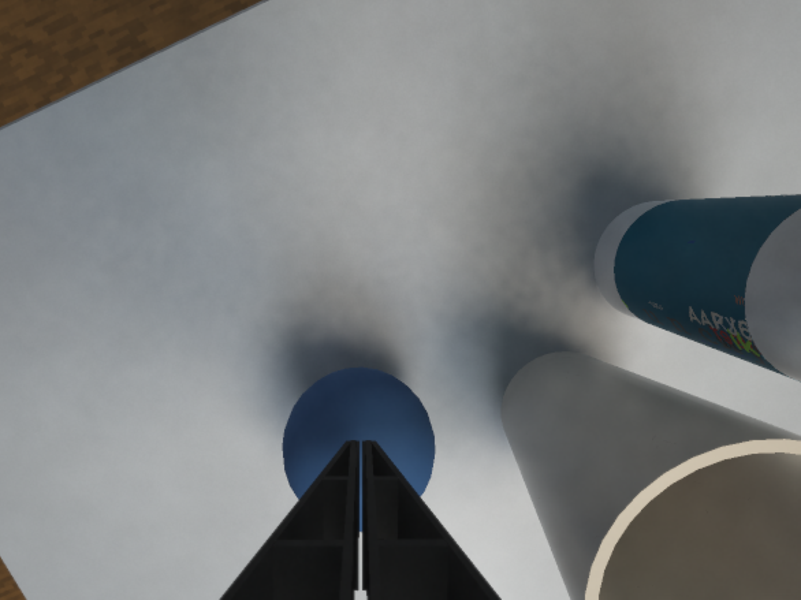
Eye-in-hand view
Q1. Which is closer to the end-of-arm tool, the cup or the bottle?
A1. The cup

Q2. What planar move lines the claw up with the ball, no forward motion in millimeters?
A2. 1 mm left, 6 mm up

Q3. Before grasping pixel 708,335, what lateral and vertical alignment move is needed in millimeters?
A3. 102 mm right, 35 mm up

